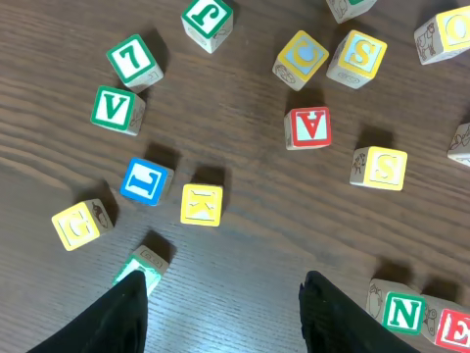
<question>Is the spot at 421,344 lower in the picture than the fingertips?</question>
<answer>Yes</answer>
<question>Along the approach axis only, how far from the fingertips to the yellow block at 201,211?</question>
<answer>About 13.6cm</answer>
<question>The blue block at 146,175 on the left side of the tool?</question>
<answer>Yes</answer>
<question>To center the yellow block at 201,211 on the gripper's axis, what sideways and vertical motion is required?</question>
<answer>1.5cm to the left, 5.8cm down</answer>
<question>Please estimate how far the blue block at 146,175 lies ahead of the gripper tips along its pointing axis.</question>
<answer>About 14.9cm</answer>
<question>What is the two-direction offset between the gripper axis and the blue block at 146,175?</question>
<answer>5.7cm to the left, 3.4cm down</answer>
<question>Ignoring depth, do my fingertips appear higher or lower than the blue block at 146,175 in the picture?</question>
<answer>Lower</answer>
